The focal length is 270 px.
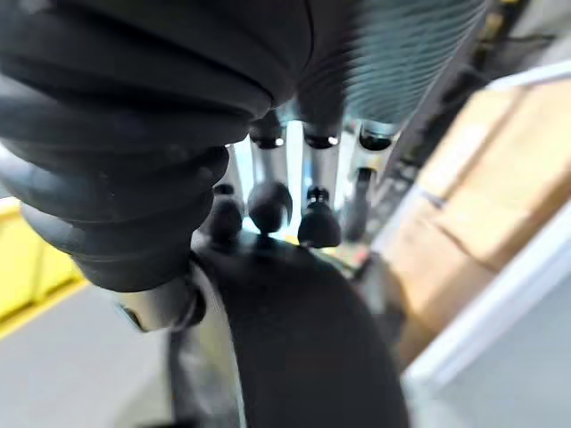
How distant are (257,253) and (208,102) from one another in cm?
5.4

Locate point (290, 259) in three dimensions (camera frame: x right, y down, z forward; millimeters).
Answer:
(4, 12, 97)

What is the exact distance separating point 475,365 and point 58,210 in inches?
20.37

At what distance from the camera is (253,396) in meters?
0.065

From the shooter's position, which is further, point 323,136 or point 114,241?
point 323,136

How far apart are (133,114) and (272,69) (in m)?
0.032

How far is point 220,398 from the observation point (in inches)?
5.31

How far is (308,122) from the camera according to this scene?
0.320 ft

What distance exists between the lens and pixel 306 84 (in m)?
0.077

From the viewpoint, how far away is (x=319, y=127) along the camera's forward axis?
101 millimetres

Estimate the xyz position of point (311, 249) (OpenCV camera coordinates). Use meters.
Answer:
(0.013, 0.009, 0.109)

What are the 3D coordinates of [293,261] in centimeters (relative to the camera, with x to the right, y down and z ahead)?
(0.5, 1.3, 9.6)

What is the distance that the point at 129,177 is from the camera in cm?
5.5

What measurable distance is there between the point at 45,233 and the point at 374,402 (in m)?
0.094

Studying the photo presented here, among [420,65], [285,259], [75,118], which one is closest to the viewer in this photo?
[75,118]

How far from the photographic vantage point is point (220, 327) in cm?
10.8

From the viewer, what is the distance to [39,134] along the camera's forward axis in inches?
1.71

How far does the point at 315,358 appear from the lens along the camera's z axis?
7.4 cm

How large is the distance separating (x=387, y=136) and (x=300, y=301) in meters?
0.070

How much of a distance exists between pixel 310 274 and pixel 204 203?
4.3 centimetres

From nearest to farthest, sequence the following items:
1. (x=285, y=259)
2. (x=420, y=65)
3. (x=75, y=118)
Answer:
(x=75, y=118) → (x=420, y=65) → (x=285, y=259)

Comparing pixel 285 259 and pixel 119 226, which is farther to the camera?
pixel 285 259

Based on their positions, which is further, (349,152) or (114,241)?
(349,152)
